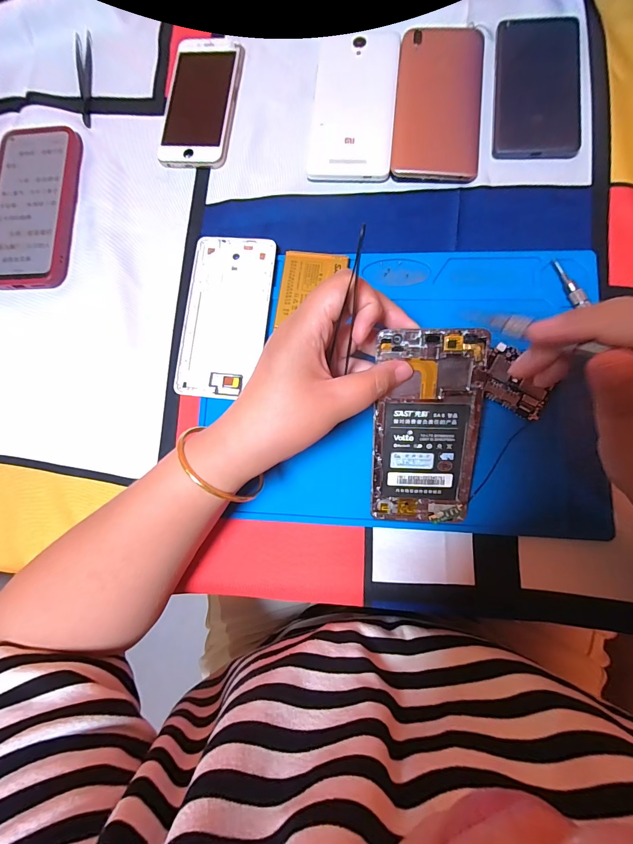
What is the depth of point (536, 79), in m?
0.31
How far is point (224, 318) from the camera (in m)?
0.31
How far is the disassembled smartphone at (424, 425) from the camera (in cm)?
24.7
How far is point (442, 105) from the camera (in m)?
0.32
